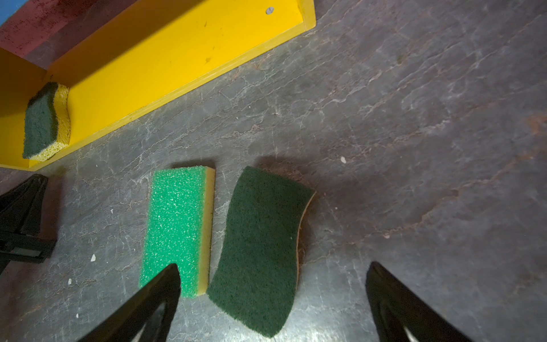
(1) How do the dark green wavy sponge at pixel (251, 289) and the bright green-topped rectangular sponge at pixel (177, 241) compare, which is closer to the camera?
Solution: dark green wavy sponge
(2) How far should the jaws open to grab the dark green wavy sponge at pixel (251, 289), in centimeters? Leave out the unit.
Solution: 6.4
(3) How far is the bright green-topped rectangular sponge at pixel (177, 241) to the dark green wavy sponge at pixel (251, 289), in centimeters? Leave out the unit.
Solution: 8.7
